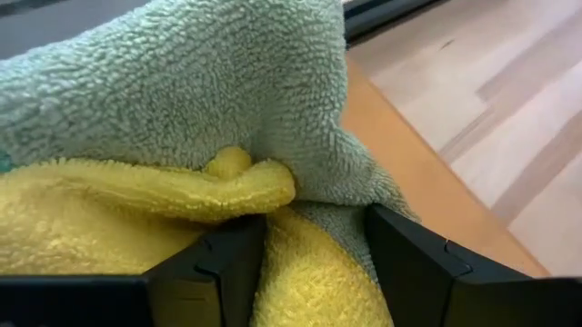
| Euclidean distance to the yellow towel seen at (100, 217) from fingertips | 7.0 cm |
